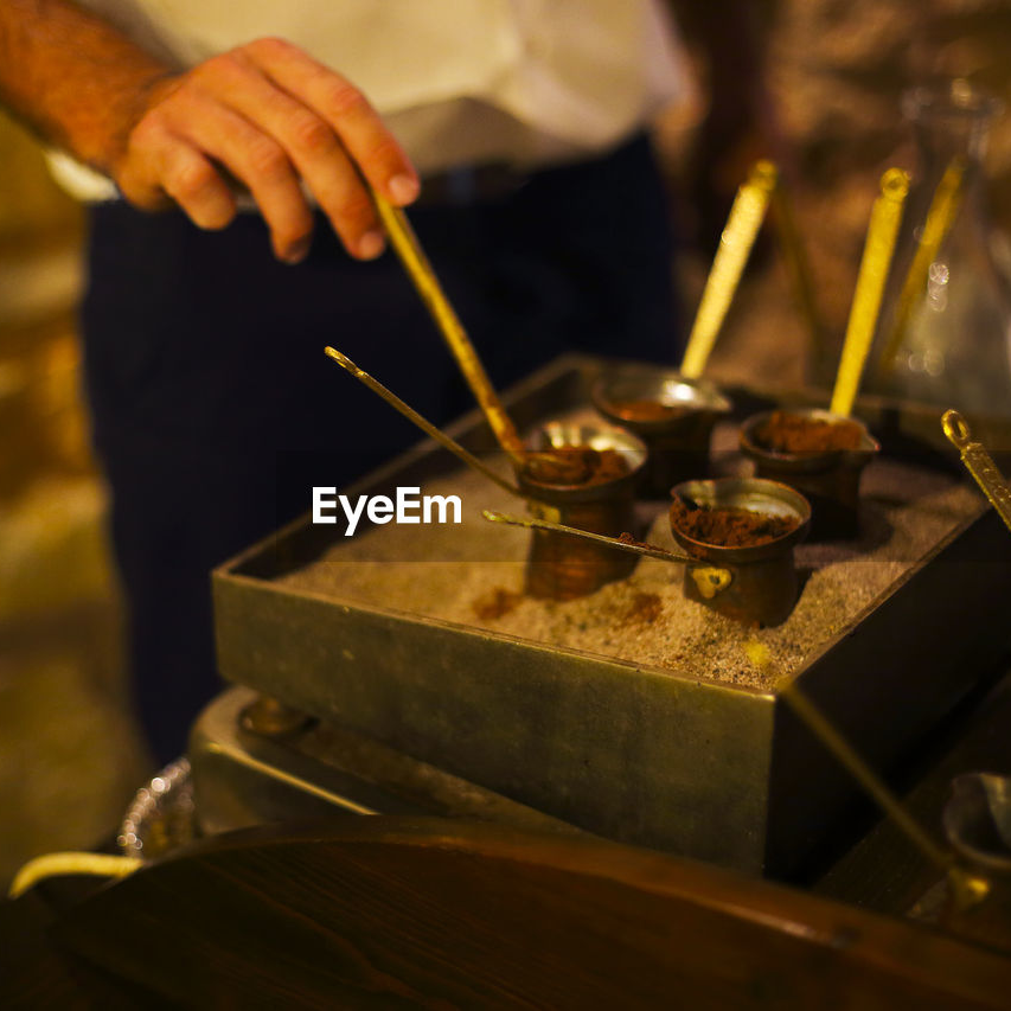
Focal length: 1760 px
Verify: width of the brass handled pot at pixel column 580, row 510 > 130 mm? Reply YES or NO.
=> NO
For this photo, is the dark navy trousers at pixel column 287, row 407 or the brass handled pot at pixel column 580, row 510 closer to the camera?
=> The brass handled pot is closest.
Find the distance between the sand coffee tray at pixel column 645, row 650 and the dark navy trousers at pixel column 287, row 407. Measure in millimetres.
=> Straight line: 585 mm.
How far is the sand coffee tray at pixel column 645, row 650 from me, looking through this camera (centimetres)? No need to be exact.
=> The depth is 79 cm.
